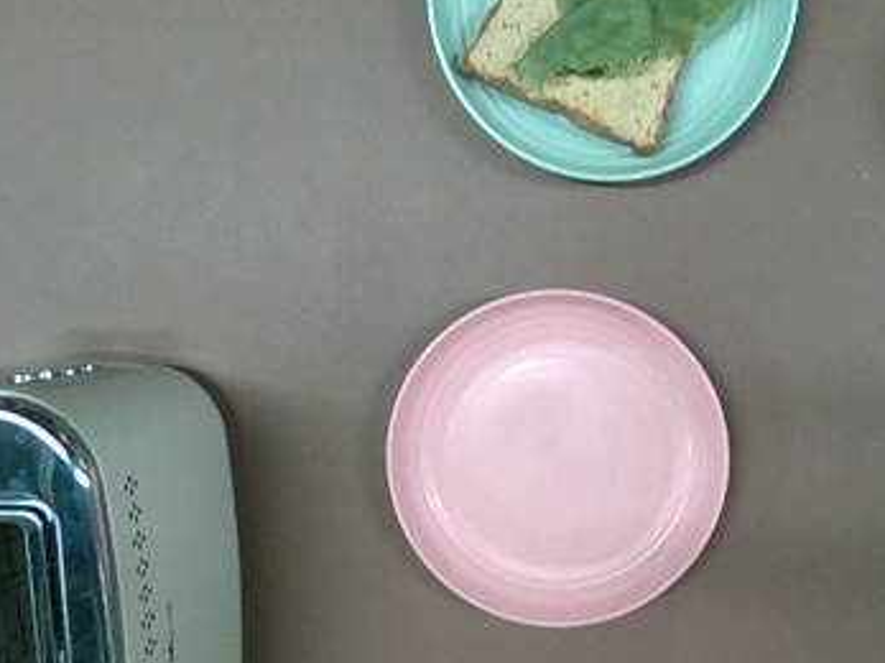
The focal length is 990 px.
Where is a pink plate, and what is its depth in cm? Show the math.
Location: (559, 429)
Endpoints: (388, 459), (728, 459)
Span in the image = 728 - 388 = 340 px
Actual span ≈ 19.9 cm
Distance from the camera = focal length * actual span / span in the image = 990 * 19.9 / 340 = 57.9 cm
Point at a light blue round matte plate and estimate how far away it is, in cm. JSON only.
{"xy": [730, 72], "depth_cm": 54.2}
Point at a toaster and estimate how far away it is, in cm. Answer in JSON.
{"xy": [54, 498], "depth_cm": 43.0}
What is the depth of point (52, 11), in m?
0.557
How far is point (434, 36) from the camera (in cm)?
53.3
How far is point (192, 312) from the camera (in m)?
0.587
